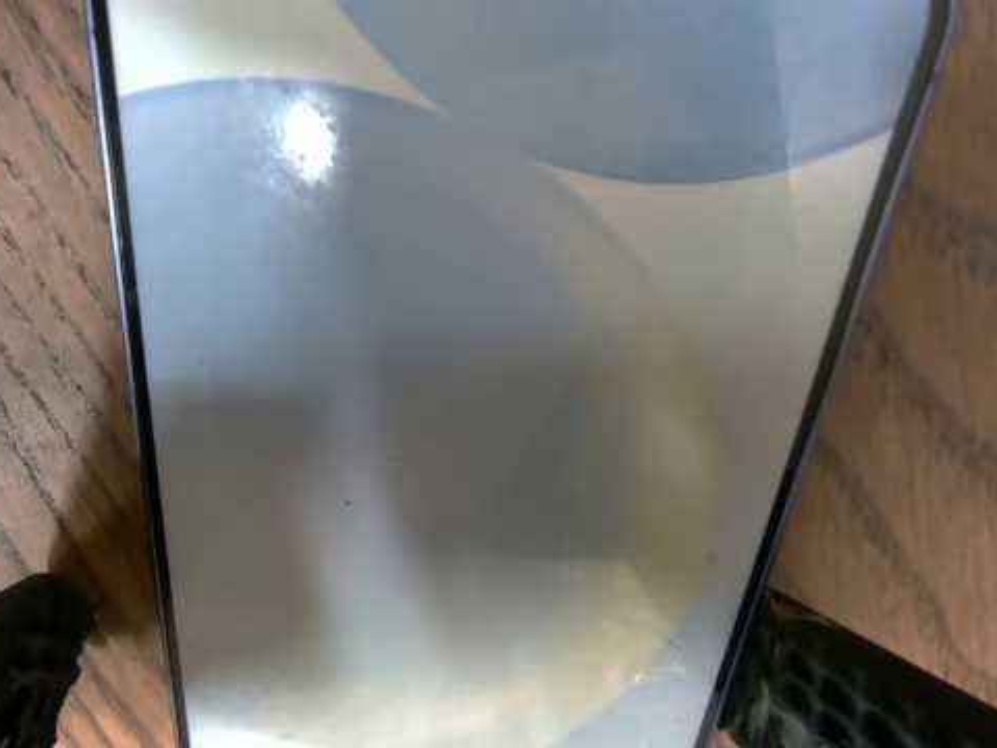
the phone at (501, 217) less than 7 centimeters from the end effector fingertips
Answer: Yes.
